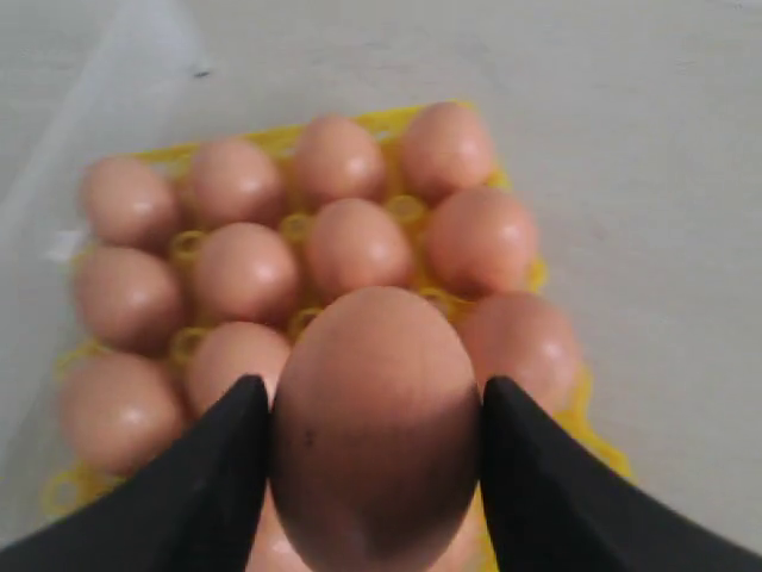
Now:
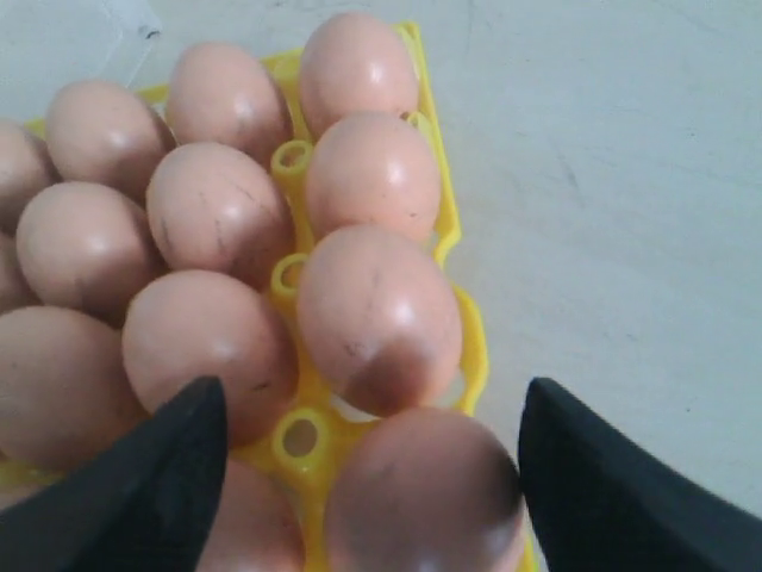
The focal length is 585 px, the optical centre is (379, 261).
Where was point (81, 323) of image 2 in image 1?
[272, 335]
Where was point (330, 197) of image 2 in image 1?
[457, 247]
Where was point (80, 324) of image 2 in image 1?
[272, 336]
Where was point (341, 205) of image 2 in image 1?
[466, 253]
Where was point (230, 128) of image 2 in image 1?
[355, 184]
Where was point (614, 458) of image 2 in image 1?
on the gripper
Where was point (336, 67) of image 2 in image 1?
[443, 144]
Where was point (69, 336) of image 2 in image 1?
[269, 345]
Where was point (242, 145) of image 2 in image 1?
[361, 197]
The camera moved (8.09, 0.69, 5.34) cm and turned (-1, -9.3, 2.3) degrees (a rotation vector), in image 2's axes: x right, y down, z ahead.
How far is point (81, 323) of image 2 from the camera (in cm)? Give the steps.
Same point in image 1: (272, 335)
Lens distortion: small
Without the rotation = (272, 335) rotated by (1, 9.3, -2.3) degrees = (371, 326)
Parallax in x = 371 - 81 = 290 px
Pixels from centre = 371 - 379 = -8 px
Depth = (focal length * move right - pixels from centre * move ahead) / parallax = (585 * 8.09 - (-8) * 5.34) / 290 = (4732.65 - (-42.72)) / 290 = 4775.37 / 290 = 16.5 cm
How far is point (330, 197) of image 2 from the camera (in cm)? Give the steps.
Same point in image 1: (457, 247)
Lens distortion: small
Without the rotation = (457, 247) rotated by (1, 9.3, -2.3) degrees = (556, 231)
Parallax in x = 556 - 330 = 226 px
Pixels from centre = 556 - 379 = 177 px
Depth = (focal length * move right - pixels from centre * move ahead) / parallax = (585 * 8.09 - 177 * 5.34) / 226 = (4732.65 - 945.18) / 226 = 3787.47 / 226 = 16.8 cm
